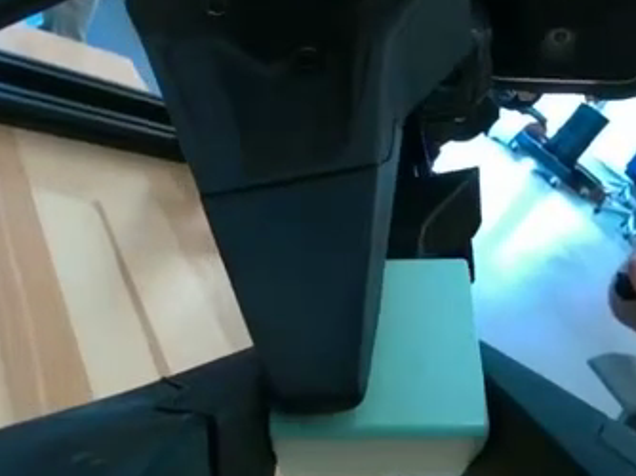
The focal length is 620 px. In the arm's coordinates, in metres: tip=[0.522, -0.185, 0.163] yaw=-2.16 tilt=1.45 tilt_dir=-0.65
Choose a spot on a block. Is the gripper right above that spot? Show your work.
Block: at (400, 376)
Where the gripper would land: (363, 375)
Offset right in the picture ≈ -0.002 m
Offset up in the picture ≈ -0.015 m
Picture right, in the arm's axes = (cos(yaw), sin(yaw)) = (cos(-2.16), sin(-2.16)) = (-0.556, -0.831)
Picture up, in the arm's axes = (-sin(yaw), cos(yaw)) = (0.831, -0.556)
Move = offset right × picture right + offset up × picture up = -0.002 × (-0.556, -0.831) + (-0.015) × (0.831, -0.556) = (-0.011, 0.010) m
New position = tip + move = (0.522, -0.185) + (-0.011, 0.010) = (0.511, -0.175) m
Length of the move = √((-0.011)² + 0.010²) = 0.015 m
Lined up (within 0.02 m)? 0.015 < 0.02, so yes
